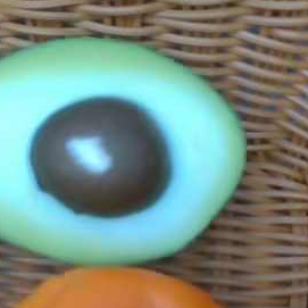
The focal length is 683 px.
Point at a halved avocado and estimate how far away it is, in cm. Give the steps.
Location: (82, 149)
Endpoints: (0, 238), (172, 60)
Size in the image = √((172 - 0)² + (238 - 60)²) = 248 px
Actual size ≈ 7.0 cm
Distance from the camera = focal length · actual size / size in the image = 683 · 7.0 / 248 = 19.3 cm
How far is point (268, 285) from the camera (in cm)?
22.1
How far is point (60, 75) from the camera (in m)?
0.188
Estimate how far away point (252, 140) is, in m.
0.235
